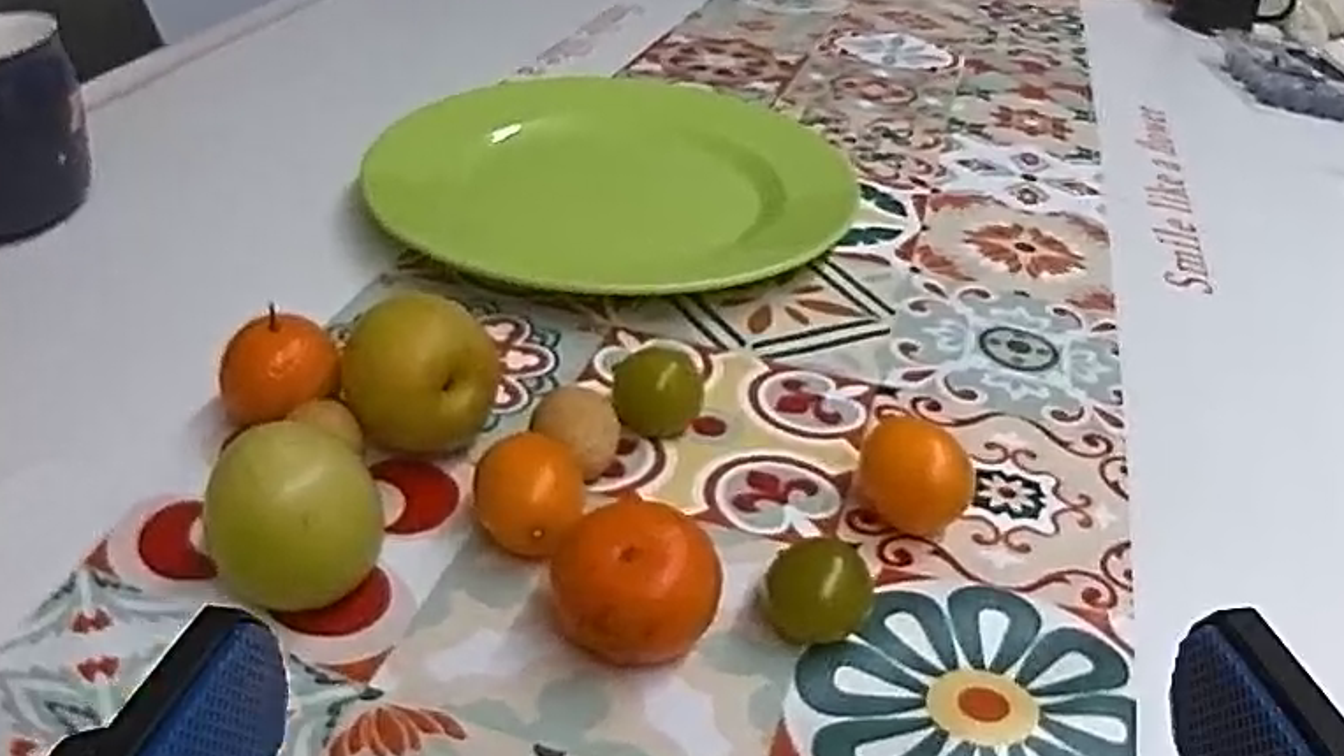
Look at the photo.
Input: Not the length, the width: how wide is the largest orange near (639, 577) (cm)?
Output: I'd estimate 4.1 centimetres.
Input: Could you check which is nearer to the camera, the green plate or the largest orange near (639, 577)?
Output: The largest orange is closer to the camera.
